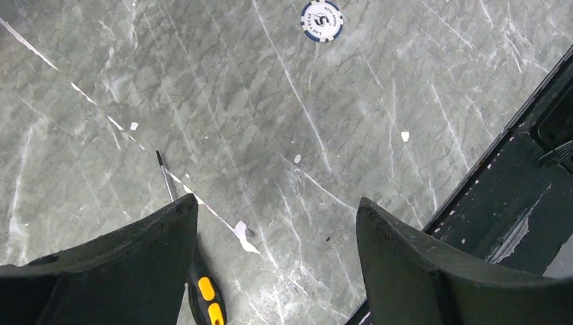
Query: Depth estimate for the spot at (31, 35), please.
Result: About 27.4 centimeters
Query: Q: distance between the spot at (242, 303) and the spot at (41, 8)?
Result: About 30.0 centimeters
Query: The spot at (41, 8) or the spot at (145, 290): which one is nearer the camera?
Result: The spot at (145, 290)
